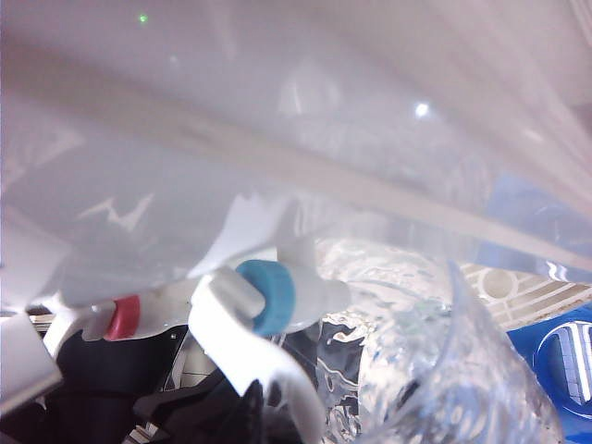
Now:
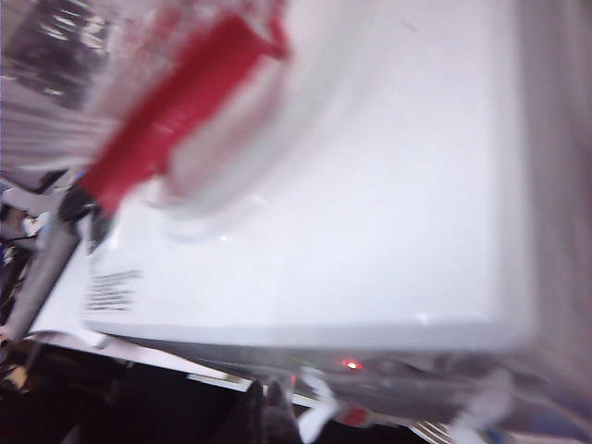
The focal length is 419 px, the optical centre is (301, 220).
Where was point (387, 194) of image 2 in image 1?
out of view
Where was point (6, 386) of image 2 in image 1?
out of view
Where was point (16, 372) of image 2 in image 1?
out of view
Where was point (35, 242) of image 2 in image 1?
out of view
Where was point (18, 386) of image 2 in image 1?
out of view
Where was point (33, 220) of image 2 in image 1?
out of view
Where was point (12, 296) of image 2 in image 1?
out of view
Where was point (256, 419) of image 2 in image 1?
on the gripper
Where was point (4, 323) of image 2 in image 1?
out of view
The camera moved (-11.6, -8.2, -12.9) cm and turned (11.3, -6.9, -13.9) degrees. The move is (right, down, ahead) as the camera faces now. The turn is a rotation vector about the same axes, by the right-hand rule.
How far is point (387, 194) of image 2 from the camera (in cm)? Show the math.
Same point in image 1: out of view, so can't triangulate
Estimated depth: about 13.0 cm
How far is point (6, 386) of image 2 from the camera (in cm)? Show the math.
Same point in image 1: out of view, so can't triangulate
Estimated depth: about 187.8 cm
